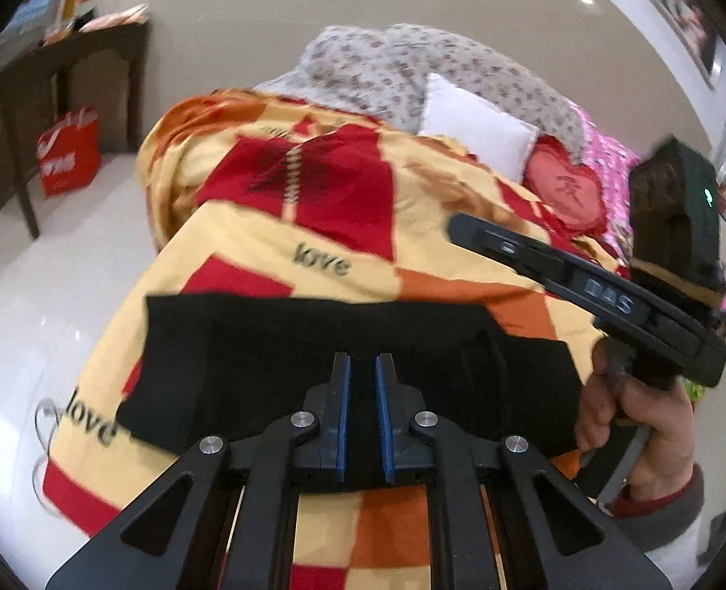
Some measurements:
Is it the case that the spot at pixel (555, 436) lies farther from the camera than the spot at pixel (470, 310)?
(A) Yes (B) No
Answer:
B
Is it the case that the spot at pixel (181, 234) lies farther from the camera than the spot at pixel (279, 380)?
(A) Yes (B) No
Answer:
A
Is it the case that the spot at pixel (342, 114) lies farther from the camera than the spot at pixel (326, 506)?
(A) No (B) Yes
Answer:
B
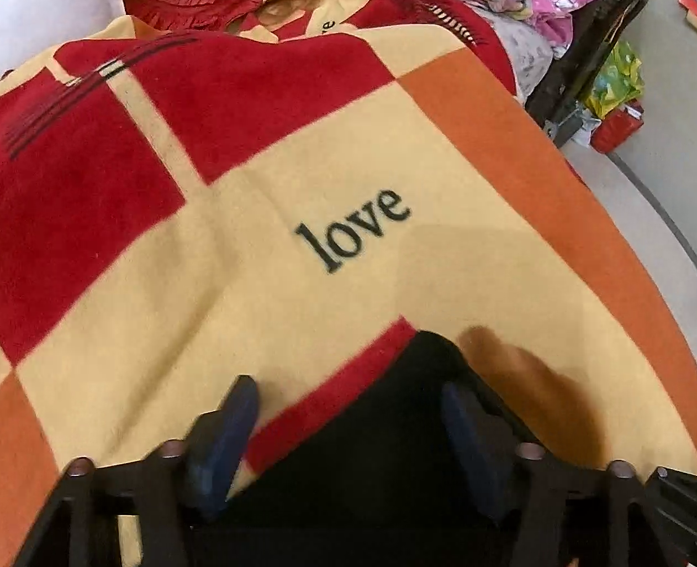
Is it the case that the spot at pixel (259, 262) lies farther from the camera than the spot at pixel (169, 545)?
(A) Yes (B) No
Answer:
A
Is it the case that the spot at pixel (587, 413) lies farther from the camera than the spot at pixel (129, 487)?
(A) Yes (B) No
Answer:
A
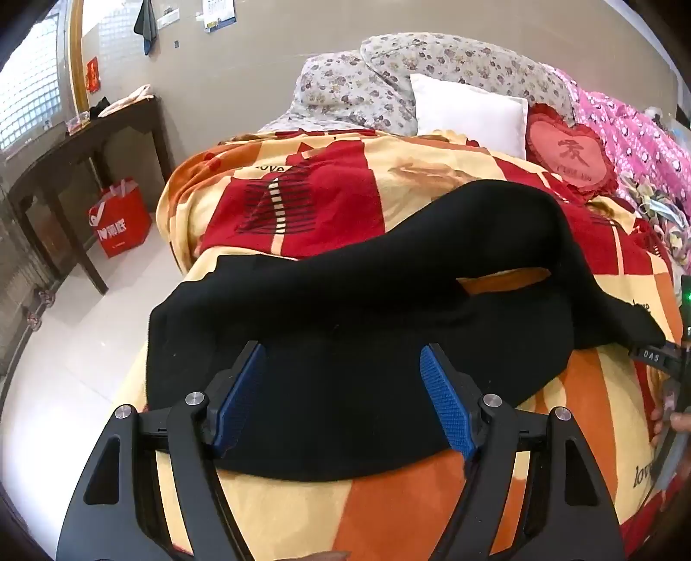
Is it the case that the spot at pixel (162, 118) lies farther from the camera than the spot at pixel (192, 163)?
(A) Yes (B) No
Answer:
A
